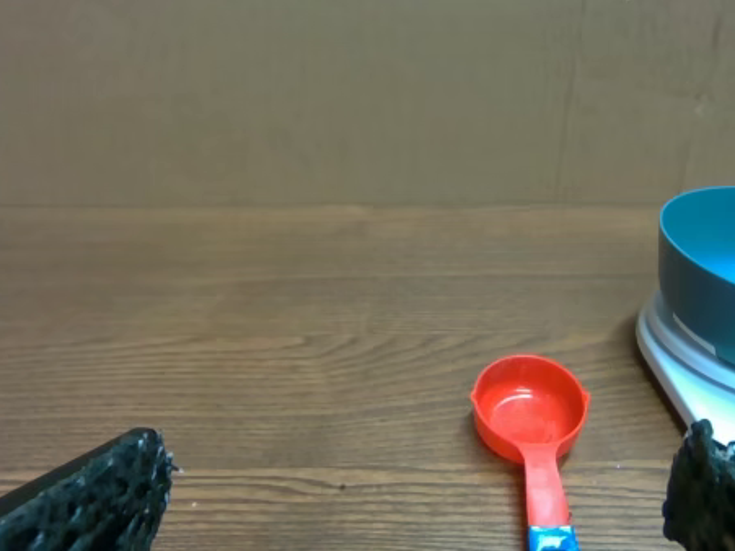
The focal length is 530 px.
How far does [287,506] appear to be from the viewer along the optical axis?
282 millimetres

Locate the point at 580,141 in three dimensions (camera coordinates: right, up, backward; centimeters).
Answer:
(23.7, 14.9, -56.3)

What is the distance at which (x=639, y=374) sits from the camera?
1.130 ft

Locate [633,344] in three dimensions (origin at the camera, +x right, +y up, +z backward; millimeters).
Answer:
(197, -51, -372)

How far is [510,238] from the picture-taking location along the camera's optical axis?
20.79 inches

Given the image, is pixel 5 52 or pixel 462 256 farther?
pixel 5 52

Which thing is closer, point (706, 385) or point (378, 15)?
point (706, 385)

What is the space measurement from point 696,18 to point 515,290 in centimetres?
34.4

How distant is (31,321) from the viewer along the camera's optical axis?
17.67 inches

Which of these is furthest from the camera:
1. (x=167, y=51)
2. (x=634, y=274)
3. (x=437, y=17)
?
(x=167, y=51)

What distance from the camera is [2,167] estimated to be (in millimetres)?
637

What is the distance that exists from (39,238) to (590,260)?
55.6 centimetres

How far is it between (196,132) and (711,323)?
526 mm

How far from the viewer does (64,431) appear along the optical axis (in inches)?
13.43

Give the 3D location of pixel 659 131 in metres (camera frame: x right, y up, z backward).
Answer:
(0.323, 0.160, -0.550)

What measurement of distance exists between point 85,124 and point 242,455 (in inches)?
17.92

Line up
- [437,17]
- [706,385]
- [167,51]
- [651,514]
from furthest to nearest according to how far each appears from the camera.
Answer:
1. [167,51]
2. [437,17]
3. [706,385]
4. [651,514]

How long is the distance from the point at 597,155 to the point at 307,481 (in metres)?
0.470

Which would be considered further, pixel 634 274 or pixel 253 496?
pixel 634 274

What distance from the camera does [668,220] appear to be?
1.082 ft

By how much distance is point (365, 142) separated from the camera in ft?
1.917

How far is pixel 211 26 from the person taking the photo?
54.1cm

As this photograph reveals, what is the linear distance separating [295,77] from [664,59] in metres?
0.384
